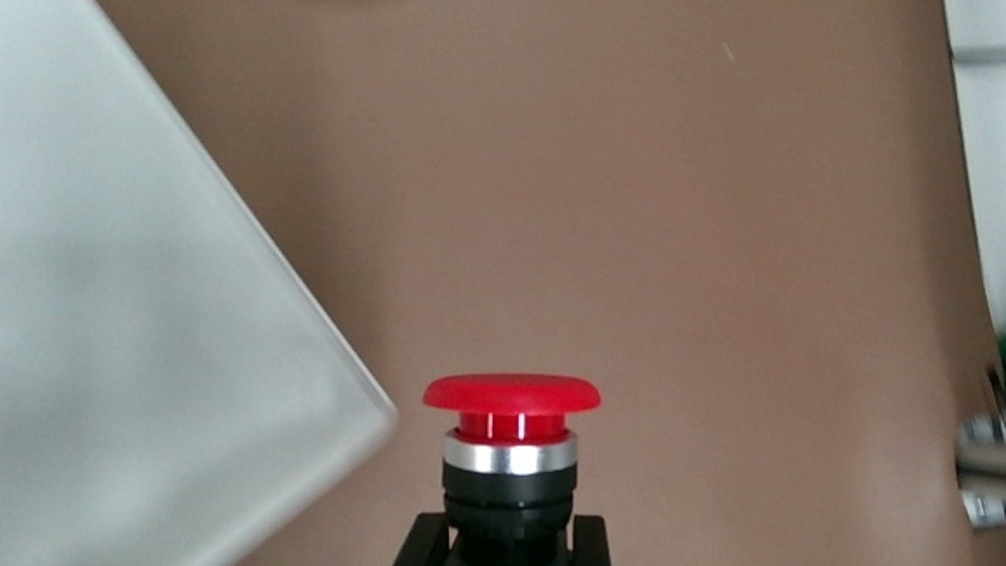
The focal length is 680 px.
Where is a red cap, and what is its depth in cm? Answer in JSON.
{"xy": [505, 406], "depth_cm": 13.8}
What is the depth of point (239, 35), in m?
0.415
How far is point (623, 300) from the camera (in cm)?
45.4
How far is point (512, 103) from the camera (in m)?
0.452
